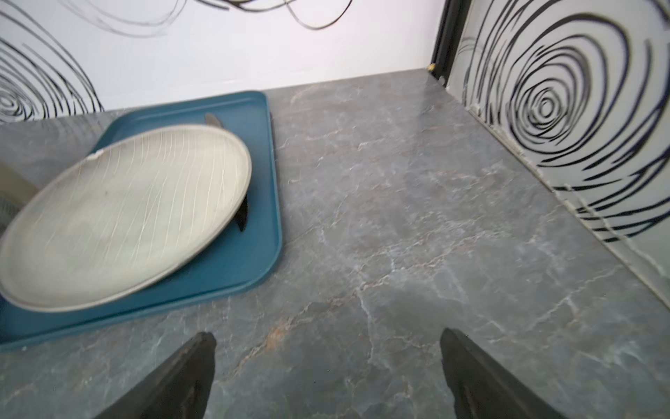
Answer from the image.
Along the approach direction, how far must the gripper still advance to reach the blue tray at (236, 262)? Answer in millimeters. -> 87 mm
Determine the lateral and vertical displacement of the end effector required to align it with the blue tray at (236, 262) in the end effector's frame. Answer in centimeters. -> Left by 7.5 cm, then down by 3.3 cm
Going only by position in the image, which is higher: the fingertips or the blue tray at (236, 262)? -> The blue tray at (236, 262)
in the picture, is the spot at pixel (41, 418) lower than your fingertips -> Yes
